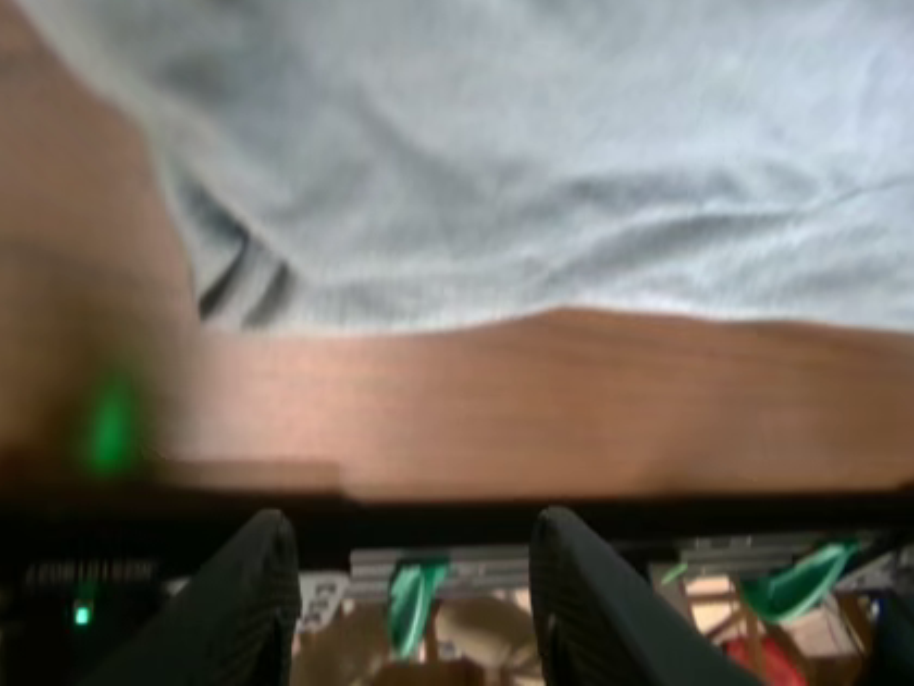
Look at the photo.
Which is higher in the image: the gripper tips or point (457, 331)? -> point (457, 331)
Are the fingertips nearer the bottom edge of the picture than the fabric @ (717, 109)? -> yes
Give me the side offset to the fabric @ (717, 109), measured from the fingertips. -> 70mm right
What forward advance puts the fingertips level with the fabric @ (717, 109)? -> 94mm
